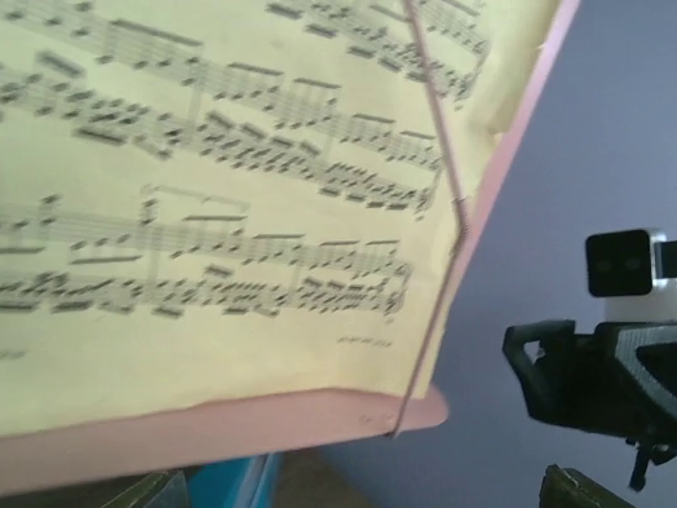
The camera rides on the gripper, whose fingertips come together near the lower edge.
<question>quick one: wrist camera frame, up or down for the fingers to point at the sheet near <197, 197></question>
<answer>Up.</answer>
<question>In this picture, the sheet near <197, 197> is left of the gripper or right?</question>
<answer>Left.</answer>
